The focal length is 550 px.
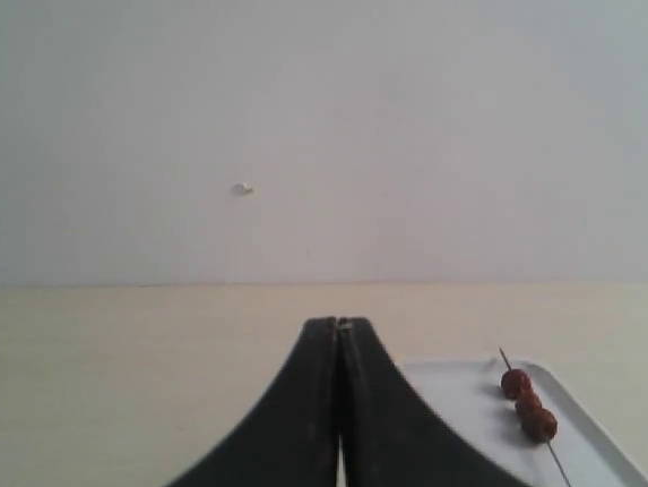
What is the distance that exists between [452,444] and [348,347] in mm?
31

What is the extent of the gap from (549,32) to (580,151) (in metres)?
0.165

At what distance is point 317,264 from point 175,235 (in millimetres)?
172

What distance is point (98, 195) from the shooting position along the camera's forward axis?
58.3cm

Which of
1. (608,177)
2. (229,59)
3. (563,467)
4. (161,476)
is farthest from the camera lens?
(608,177)

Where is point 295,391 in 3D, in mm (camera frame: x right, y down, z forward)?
(-4, 23, 87)

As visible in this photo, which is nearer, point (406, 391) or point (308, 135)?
point (406, 391)

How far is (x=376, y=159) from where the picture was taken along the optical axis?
64.0 centimetres

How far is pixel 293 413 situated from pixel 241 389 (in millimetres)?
448

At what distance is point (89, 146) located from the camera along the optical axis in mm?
560

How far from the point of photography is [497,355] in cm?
61.8

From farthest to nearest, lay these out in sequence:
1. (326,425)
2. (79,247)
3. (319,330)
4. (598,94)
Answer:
(598,94) > (79,247) > (319,330) > (326,425)

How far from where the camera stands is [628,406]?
1.871 ft

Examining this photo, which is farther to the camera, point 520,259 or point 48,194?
point 520,259

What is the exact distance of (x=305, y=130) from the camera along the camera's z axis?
0.603m

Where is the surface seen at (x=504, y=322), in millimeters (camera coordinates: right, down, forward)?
(220, 95, 684)

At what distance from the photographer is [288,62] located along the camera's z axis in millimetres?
569

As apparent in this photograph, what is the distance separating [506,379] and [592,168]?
1.120 ft

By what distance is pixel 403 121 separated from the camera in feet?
2.059

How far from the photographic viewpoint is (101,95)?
0.542 meters

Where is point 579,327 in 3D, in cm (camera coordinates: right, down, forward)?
(31.7, 10.4, 69.9)

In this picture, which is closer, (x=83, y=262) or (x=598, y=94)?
(x=83, y=262)

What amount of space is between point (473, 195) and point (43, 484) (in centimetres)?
53.4
